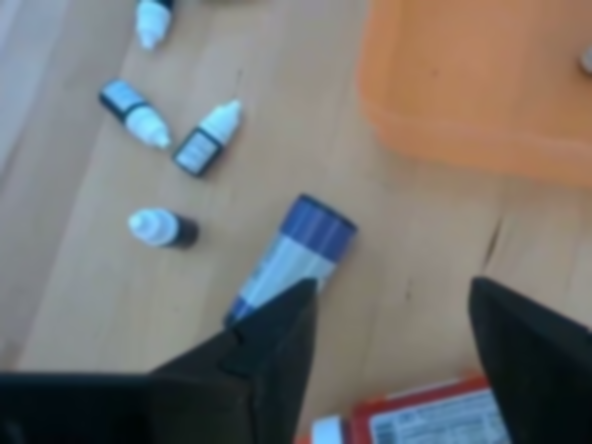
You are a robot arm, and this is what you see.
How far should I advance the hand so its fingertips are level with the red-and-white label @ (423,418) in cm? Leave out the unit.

3.9

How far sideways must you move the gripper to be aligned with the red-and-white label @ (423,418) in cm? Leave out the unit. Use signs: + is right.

2.4

